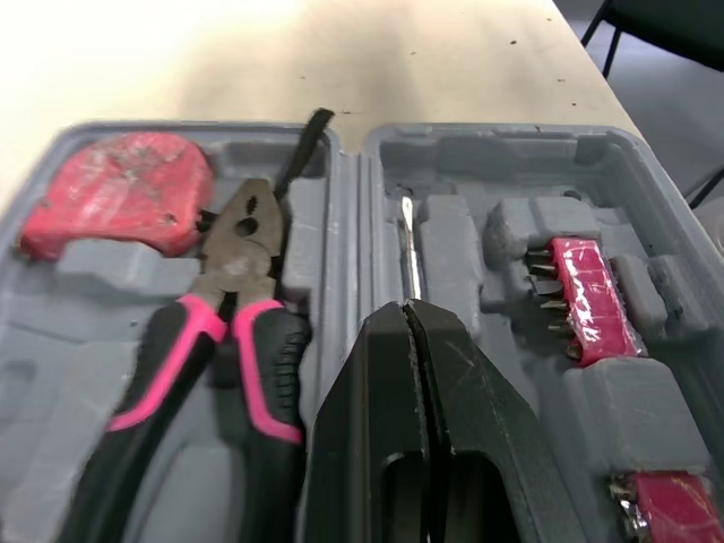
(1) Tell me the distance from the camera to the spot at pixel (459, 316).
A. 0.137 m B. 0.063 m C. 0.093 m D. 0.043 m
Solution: A. 0.137 m
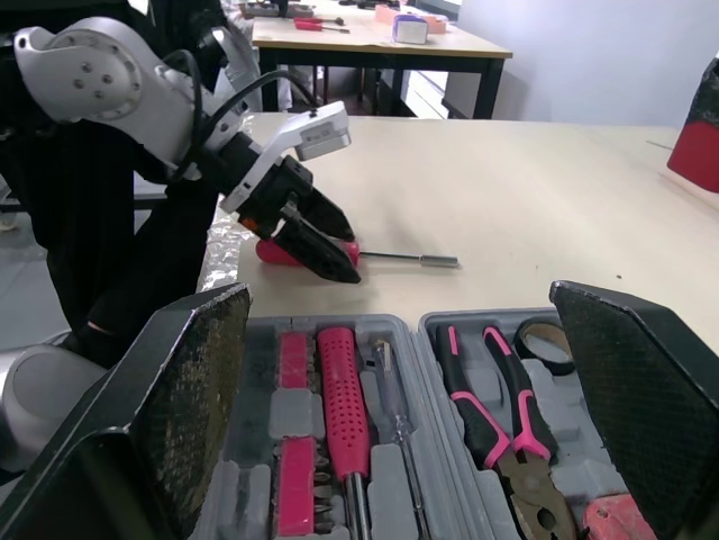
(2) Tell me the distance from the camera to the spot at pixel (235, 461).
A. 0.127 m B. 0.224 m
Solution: B. 0.224 m
